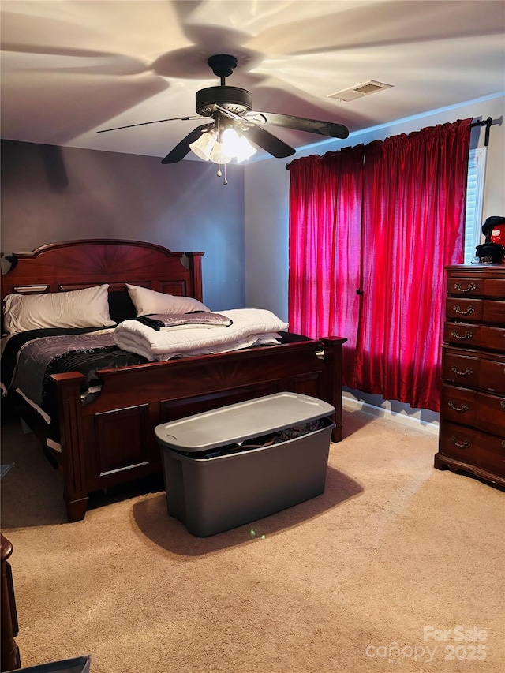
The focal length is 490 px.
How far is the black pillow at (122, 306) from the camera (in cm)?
448.0
